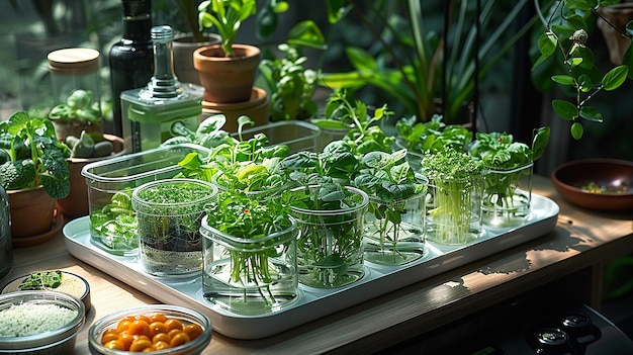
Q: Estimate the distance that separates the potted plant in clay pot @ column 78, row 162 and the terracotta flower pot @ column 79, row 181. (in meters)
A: My estimate is 0.03 m.
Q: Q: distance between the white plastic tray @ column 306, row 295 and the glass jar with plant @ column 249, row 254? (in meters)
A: They're about 0.10 m apart.
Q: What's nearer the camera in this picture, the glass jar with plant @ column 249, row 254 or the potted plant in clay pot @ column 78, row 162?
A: The glass jar with plant is nearer the lens.
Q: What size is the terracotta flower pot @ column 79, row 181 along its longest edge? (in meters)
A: I make the terracotta flower pot @ column 79, row 181 about 0.12 m.
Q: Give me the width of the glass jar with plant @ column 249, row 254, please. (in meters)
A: Approximately 0.10 m.
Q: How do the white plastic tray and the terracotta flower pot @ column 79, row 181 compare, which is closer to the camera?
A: Looks like the white plastic tray.
